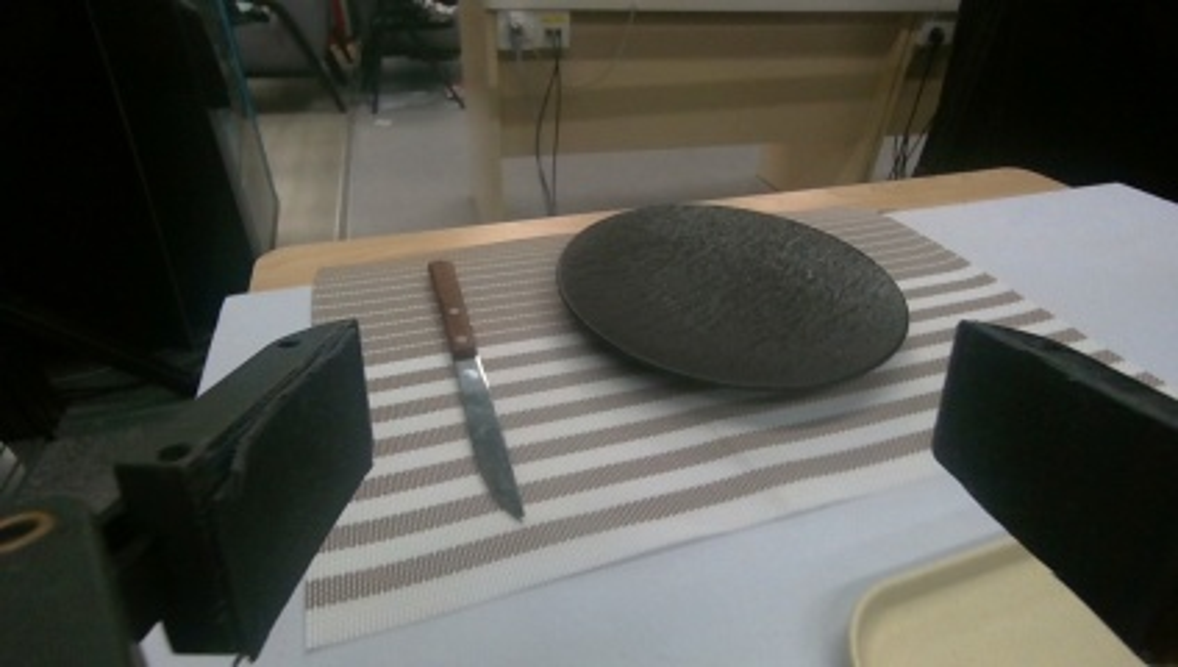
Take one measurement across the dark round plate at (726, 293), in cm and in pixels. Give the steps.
Real span: about 20.2 cm
Edge pixels: (559, 262), (905, 331)
Apparent span = sqrt((905 - 559)^2 + (331 - 262)^2) = 353 px
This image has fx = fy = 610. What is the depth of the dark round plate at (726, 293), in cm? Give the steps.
Distance = focal length * real span / apparent span = 610 * 20.2 / 353 = 34.9 cm
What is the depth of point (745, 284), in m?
0.394
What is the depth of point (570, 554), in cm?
23.5
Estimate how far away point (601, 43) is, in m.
1.449
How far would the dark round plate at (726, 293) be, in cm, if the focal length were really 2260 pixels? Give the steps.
Distance = focal length * real span / apparent span = 2260 * 20.2 / 353 = 129.3 cm
